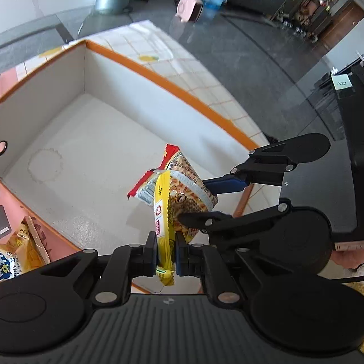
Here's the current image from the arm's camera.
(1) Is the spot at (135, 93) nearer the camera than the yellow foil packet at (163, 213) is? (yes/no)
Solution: No.
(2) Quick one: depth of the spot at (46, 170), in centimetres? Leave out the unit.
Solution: 24.8
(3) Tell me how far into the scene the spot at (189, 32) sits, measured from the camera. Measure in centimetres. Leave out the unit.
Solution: 124.9
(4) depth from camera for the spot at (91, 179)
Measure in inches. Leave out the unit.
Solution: 10.6
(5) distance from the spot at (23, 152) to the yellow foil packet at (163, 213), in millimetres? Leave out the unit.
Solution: 257
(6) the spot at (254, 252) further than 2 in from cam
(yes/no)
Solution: Yes.
